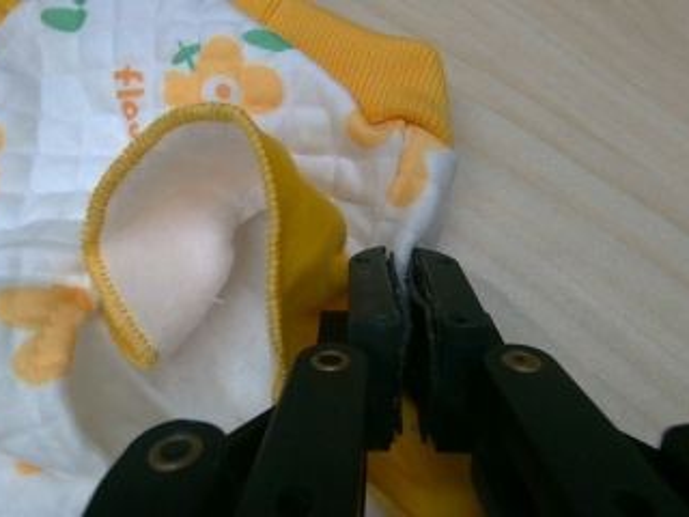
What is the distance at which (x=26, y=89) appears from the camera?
116 mm

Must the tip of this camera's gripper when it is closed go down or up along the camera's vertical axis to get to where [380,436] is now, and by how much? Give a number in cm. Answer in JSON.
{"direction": "down", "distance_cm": 2.1}

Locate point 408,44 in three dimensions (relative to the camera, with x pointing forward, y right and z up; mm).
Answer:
(101, 14, 47)

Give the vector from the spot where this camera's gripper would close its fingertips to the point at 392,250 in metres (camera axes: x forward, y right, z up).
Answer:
(-0.014, -0.002, 0.010)

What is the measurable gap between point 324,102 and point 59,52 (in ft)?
0.237

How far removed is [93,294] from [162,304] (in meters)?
0.012

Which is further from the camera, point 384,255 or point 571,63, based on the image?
point 571,63

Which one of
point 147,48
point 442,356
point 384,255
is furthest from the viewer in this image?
point 147,48

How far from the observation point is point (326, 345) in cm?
7.5

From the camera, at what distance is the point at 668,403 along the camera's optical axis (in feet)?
0.346

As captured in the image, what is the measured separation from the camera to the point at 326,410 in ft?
0.199

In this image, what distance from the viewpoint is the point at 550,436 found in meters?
0.054

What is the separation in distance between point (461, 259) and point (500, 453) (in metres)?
0.059

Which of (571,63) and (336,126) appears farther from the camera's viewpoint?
(571,63)

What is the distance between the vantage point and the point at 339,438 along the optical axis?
2.20 inches

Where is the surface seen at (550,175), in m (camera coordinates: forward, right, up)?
(0.122, 0.054, 0.022)

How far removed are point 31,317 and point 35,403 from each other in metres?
0.016

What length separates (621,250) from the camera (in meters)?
0.115

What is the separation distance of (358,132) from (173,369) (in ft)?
0.227

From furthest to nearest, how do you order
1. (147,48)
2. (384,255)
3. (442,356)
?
(147,48)
(384,255)
(442,356)

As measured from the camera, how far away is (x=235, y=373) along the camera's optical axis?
0.105 m

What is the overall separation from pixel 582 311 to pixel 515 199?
33mm

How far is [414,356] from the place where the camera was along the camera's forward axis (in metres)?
0.085

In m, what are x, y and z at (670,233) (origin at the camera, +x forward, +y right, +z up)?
(0.116, 0.083, 0.006)

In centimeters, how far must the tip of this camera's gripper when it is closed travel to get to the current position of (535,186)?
4.8

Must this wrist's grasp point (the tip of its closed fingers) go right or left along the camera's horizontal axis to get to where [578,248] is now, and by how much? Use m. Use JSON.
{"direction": "right", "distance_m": 0.047}
